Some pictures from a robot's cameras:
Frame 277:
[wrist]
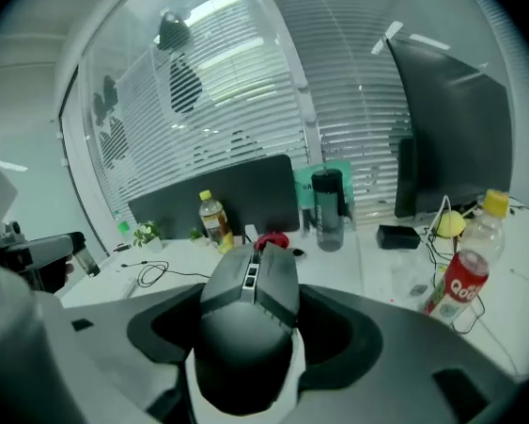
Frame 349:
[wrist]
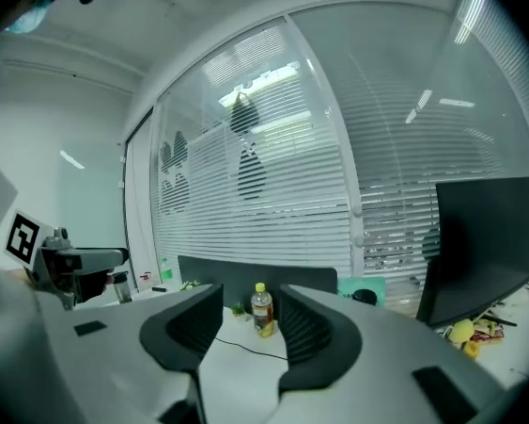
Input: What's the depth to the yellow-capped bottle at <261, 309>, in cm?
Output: 40.1 cm.
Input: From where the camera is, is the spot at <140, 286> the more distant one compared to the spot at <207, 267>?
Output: Yes.
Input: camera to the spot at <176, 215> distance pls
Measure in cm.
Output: 80.9 cm.
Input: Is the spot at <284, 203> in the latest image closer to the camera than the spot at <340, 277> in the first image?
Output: No.
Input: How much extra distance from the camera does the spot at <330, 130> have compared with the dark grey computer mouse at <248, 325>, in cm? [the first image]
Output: 27.1 cm.
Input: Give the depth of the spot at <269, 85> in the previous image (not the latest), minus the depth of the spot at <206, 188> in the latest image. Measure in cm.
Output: -36.8 cm.
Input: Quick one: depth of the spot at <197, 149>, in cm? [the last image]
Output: 72.2 cm.
